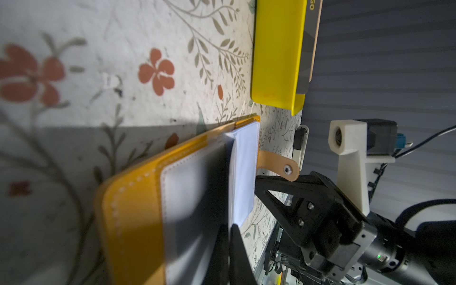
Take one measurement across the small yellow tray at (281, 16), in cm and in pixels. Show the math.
Real size ≈ 4.0 cm
Edges: (253, 56), (300, 57)
Size in the image = √((300 − 253)² + (57 − 56)²) = 47 px
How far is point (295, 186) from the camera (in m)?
0.174
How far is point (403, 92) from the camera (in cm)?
52.1
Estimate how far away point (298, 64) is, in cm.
12.0
